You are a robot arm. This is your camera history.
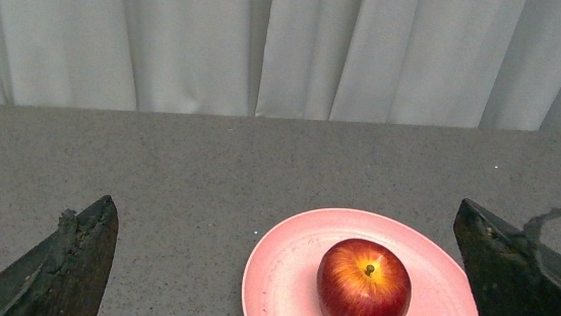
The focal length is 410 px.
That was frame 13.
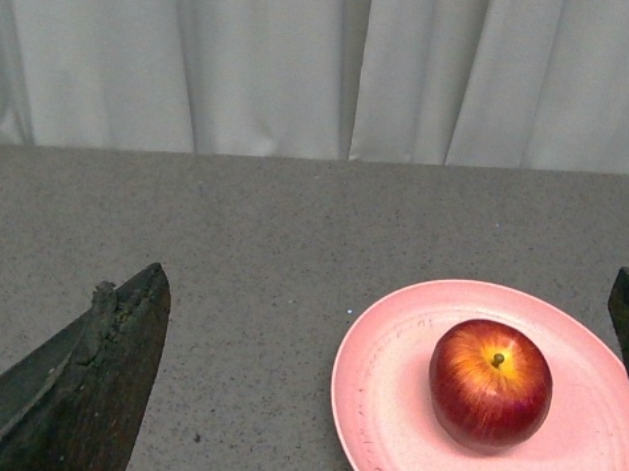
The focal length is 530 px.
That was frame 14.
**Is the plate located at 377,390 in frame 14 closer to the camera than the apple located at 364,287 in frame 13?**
no

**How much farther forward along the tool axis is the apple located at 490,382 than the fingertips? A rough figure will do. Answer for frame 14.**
6 in

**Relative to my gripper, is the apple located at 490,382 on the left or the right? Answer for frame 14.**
right

